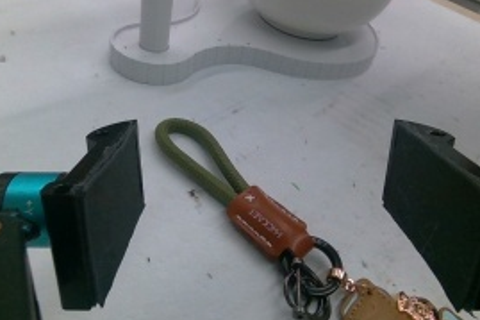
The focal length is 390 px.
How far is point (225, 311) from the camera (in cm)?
15.4
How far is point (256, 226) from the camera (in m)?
0.175
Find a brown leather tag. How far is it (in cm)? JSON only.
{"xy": [270, 226], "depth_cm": 17.4}
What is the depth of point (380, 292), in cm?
16.8
